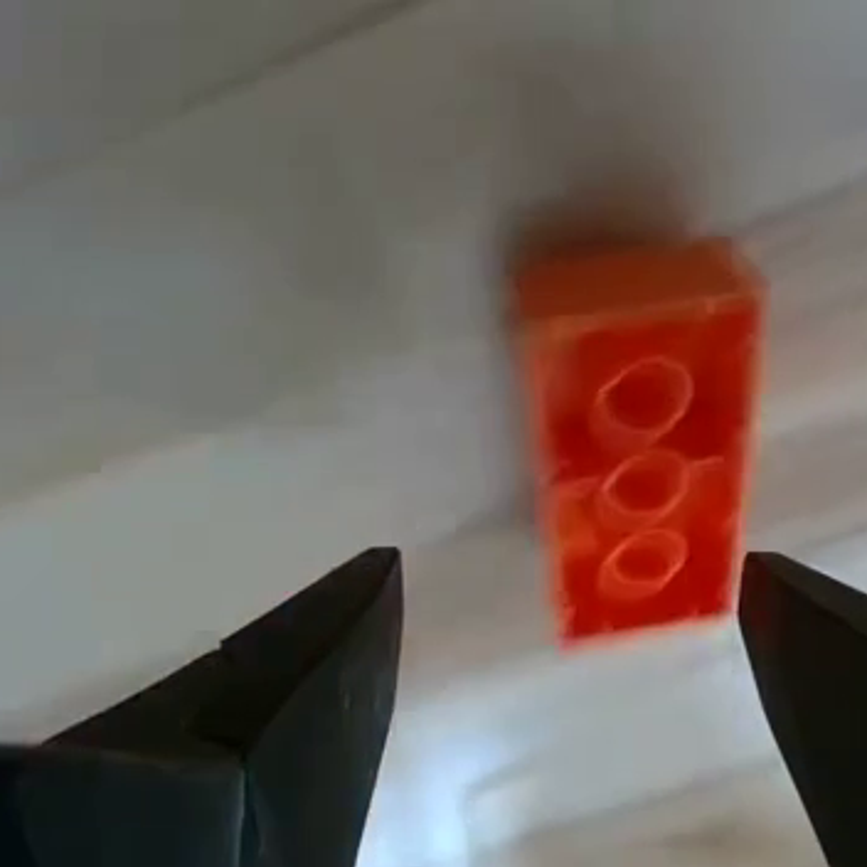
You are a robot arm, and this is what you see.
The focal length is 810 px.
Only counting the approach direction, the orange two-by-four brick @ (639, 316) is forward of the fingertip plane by 0.006 m.
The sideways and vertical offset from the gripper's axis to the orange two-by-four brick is 0.007 m to the right and 0.035 m up.
